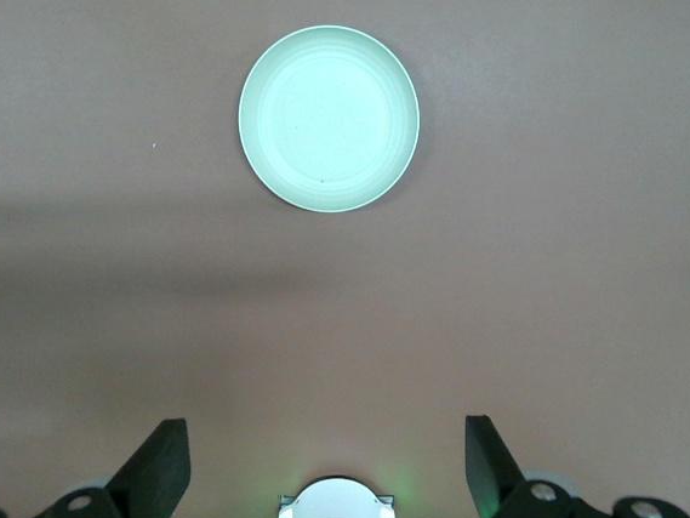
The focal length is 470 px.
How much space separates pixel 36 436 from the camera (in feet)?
2.406

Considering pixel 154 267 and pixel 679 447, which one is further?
pixel 679 447

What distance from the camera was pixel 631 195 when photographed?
626mm

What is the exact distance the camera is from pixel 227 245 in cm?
65.0

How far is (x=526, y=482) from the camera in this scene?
0.109m

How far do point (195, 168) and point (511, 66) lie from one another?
42.7 centimetres

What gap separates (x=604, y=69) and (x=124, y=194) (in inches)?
25.49

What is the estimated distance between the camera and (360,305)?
67.2cm

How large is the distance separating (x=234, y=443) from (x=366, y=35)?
0.616 m

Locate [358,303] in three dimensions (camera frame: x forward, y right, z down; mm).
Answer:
(672, 19, 64)

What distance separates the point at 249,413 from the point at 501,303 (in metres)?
0.411

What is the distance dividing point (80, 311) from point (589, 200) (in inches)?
28.77

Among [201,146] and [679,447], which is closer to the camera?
[201,146]

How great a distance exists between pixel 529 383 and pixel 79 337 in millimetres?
670

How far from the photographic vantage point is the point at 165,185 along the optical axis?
0.628 meters

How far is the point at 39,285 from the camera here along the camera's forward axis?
669 millimetres

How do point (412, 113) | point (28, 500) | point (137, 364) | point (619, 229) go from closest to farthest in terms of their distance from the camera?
point (412, 113)
point (619, 229)
point (137, 364)
point (28, 500)

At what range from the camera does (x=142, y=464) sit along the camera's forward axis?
0.122m

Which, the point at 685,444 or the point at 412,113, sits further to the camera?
the point at 685,444

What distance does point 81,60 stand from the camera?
0.587m

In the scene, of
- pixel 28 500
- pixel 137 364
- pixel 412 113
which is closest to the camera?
pixel 412 113

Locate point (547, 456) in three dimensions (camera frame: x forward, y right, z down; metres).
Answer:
(0.738, 0.323, 0.316)

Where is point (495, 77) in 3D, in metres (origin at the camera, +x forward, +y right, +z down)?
(0.587, 0.191, -0.232)
